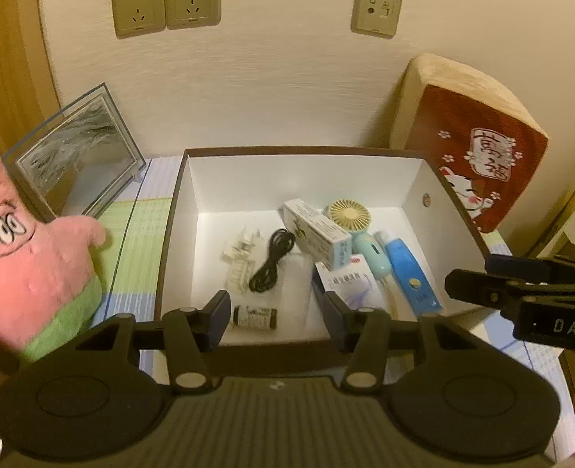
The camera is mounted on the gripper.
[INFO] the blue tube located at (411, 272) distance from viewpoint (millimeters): 374
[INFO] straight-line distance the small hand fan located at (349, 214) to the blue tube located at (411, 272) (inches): 5
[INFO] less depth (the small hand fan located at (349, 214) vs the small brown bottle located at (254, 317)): small brown bottle
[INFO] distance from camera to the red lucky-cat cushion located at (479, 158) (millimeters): 364
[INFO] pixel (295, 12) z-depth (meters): 0.36
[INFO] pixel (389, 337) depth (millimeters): 84
